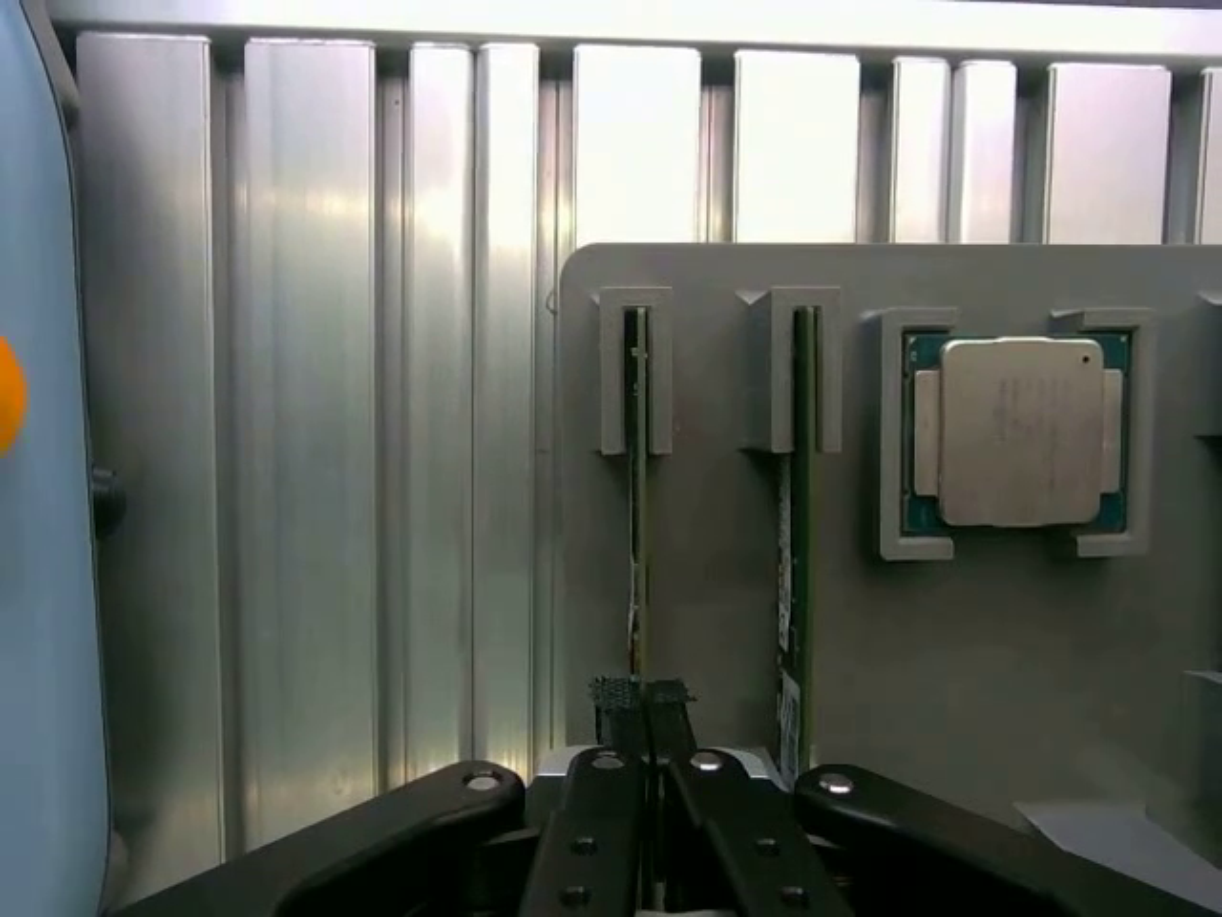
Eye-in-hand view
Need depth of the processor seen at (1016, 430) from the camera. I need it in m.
0.170 m from the camera.
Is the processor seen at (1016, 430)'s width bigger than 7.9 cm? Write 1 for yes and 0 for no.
0
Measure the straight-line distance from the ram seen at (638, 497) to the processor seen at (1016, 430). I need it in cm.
Around 8.8 cm.
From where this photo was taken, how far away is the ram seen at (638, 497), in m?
Somewhere near 0.167 m.
